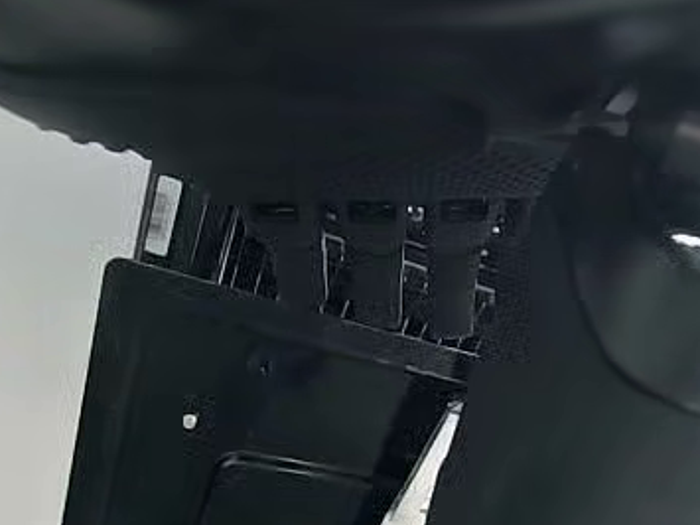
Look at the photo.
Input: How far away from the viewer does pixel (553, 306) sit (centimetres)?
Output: 5.9 centimetres
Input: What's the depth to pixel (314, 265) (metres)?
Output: 0.136 metres
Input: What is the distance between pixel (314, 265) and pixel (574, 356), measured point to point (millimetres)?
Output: 85 millimetres
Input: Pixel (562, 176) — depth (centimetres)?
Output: 6.1 centimetres
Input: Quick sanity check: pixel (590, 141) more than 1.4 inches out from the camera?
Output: Yes
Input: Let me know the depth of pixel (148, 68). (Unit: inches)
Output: 2.4 inches
